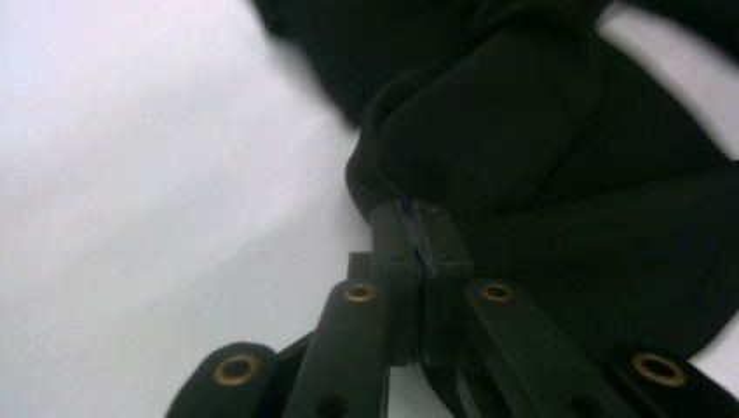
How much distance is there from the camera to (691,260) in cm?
14.0

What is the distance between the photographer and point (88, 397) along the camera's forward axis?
0.099 m

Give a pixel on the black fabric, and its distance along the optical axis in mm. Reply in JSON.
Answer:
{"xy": [539, 148], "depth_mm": 154}

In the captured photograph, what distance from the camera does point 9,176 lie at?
11.8cm

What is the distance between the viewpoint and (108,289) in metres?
0.110

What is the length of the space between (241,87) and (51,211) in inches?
2.96

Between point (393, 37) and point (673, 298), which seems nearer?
point (673, 298)

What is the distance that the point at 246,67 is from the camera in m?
0.152

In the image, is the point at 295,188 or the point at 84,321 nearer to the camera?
the point at 84,321

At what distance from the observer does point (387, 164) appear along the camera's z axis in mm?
127

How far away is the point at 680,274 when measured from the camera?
0.137 meters

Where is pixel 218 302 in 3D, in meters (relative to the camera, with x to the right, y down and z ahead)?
(-0.046, 0.028, 0.114)

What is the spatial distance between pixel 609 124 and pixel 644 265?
2.83 inches

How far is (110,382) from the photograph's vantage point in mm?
101

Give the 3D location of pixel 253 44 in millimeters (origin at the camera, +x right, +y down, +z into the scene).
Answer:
(-49, -69, 158)

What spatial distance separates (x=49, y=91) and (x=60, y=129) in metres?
0.017

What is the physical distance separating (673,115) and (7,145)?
0.274m

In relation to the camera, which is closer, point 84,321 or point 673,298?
point 84,321
